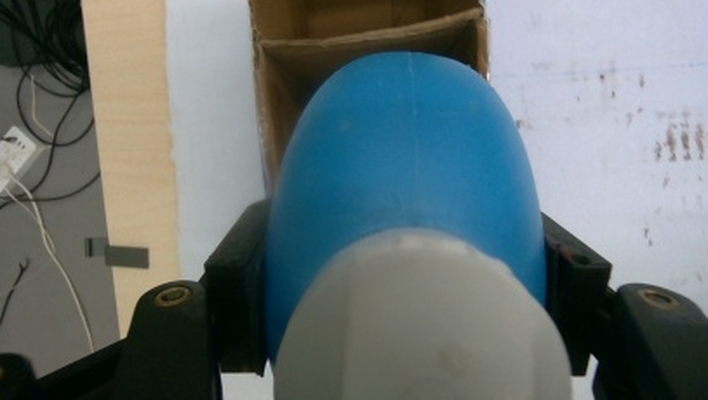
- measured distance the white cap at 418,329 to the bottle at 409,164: 0.032 m.
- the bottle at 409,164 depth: 0.072 m.
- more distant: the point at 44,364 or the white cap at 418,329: The point at 44,364.
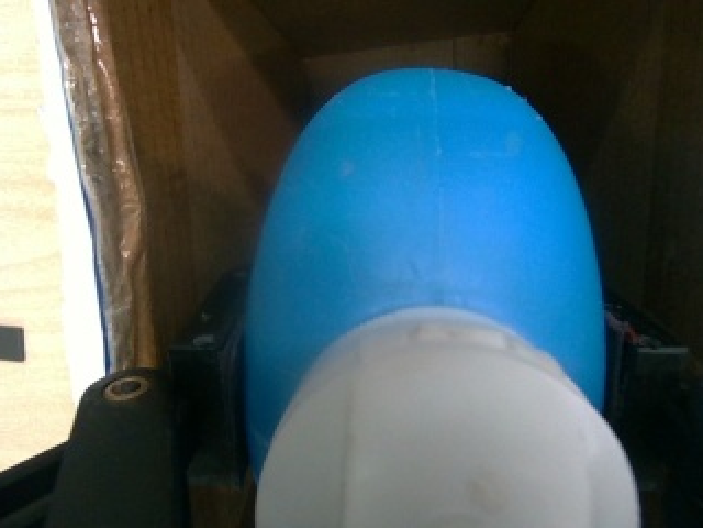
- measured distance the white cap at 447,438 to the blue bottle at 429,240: 0.030 m.
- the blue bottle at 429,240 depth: 0.071 m.
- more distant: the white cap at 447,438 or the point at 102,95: The point at 102,95.
